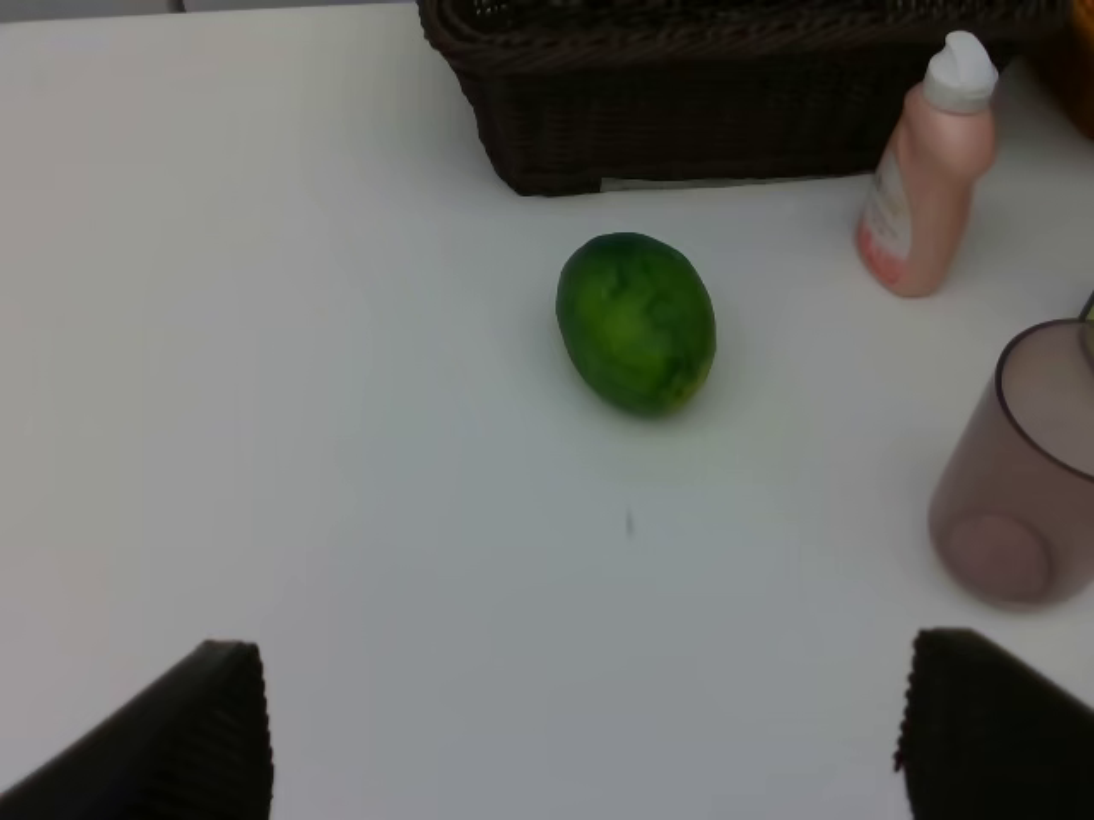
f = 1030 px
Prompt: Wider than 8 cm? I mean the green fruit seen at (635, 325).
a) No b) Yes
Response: a

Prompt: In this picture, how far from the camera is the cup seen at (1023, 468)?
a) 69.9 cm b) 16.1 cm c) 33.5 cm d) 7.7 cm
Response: c

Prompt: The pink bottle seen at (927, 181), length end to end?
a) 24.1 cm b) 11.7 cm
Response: b

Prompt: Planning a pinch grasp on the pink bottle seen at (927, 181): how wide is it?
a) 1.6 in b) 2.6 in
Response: a

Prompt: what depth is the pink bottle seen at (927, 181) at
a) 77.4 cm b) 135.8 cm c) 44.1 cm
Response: c

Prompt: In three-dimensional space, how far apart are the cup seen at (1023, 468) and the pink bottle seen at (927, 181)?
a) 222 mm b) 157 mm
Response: b

